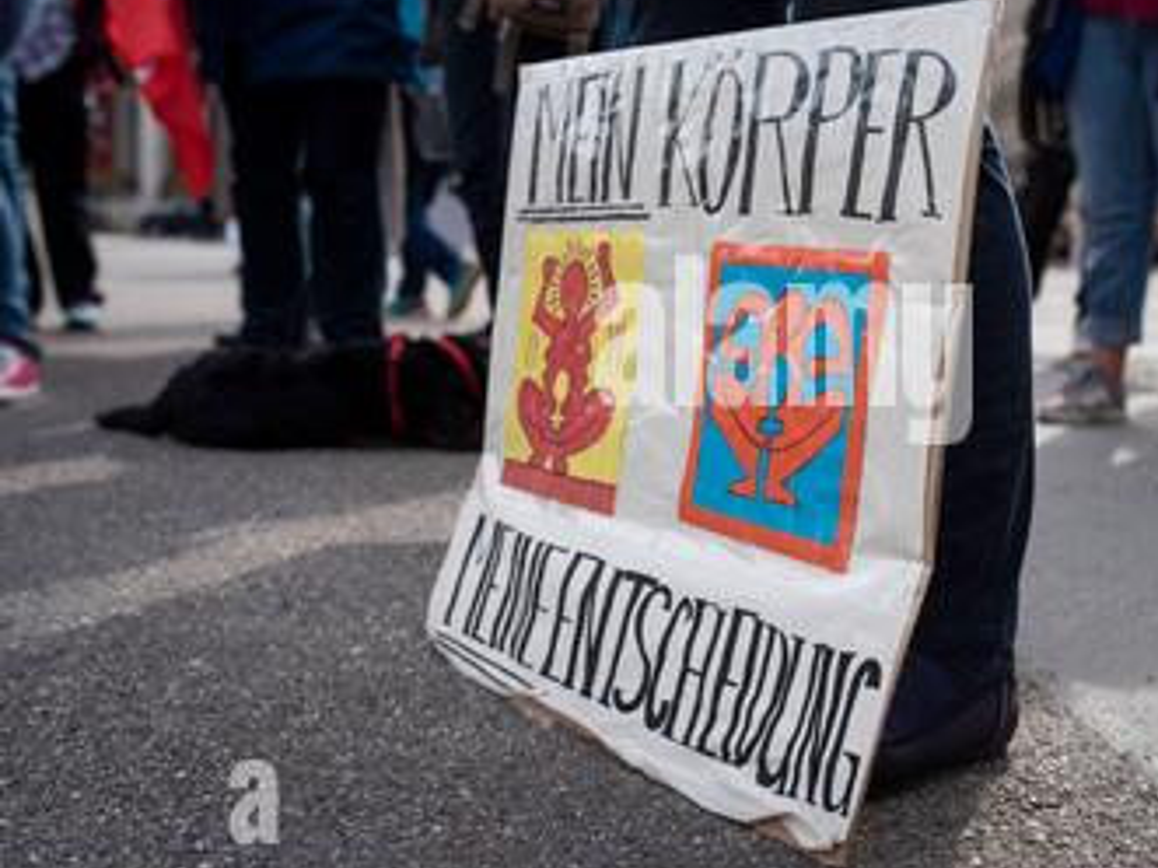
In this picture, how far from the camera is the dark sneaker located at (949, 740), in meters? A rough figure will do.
2.4
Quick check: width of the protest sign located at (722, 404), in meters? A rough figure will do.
0.5
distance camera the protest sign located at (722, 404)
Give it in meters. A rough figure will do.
2.5
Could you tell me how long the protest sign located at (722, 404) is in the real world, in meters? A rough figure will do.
0.8
